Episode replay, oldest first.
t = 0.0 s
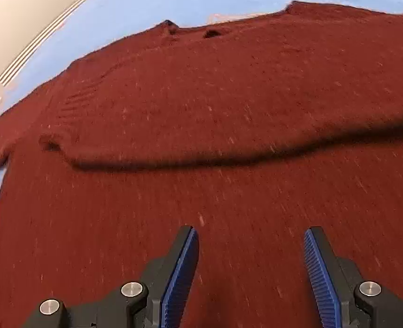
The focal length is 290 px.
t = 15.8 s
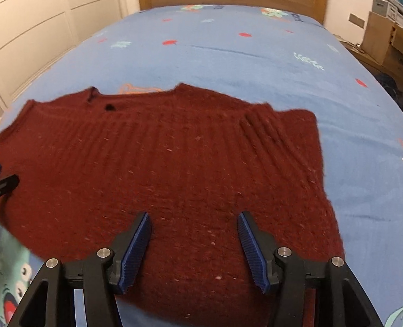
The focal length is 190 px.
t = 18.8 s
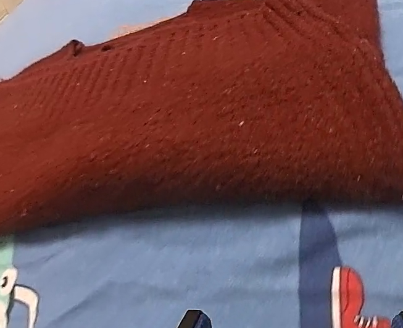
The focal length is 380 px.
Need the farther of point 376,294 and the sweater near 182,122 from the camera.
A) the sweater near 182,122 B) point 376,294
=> A
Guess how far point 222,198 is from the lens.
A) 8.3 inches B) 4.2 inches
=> A
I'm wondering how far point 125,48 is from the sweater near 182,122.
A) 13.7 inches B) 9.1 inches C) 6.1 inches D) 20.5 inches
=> C
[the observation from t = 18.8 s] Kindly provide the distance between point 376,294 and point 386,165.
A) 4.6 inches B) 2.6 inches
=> B
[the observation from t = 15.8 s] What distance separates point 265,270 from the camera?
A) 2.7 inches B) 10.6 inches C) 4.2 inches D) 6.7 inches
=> A
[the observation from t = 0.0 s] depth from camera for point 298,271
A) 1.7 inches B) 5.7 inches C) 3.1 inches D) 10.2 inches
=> B
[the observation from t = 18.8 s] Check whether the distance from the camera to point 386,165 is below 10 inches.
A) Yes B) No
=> A
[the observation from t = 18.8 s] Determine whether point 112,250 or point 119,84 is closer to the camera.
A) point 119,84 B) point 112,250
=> B
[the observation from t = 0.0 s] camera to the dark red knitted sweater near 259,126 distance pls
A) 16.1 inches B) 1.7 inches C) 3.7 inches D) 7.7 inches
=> D
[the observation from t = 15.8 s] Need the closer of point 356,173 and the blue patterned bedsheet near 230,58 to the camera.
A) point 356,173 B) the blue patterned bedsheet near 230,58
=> A
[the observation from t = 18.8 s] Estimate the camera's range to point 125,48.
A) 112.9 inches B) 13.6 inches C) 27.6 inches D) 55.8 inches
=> B
